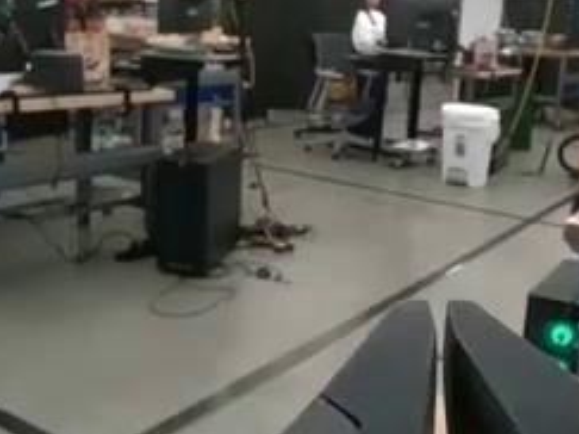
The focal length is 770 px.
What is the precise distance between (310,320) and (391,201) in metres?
2.11

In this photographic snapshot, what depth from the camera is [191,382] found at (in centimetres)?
276.9

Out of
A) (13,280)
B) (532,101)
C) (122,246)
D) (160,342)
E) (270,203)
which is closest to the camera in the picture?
(160,342)

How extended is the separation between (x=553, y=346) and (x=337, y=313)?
1.20 meters

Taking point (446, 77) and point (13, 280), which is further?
point (446, 77)

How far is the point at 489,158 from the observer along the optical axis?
574.8cm

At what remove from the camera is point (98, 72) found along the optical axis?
12.750 feet

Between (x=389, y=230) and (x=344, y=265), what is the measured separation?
782mm

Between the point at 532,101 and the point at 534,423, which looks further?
the point at 532,101

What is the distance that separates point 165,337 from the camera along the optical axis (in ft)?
10.32

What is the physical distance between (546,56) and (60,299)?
3.96 meters

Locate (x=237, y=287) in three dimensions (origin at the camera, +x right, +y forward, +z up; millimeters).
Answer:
(-236, 3696, -330)

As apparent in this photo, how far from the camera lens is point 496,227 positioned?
4762mm

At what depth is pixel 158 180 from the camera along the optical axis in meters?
3.73

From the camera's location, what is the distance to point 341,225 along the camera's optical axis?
4762mm

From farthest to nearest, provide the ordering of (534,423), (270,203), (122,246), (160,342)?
(270,203)
(122,246)
(160,342)
(534,423)

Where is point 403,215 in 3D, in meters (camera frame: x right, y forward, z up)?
(0.760, 5.036, 0.008)

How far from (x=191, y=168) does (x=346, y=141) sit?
3057 millimetres

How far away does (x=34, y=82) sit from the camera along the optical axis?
145.10 inches

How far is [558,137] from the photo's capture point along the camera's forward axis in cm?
595.4

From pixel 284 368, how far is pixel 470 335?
286.7 cm

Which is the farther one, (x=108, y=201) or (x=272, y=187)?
(x=272, y=187)

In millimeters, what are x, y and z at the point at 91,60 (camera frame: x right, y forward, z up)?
(-944, 3839, 756)
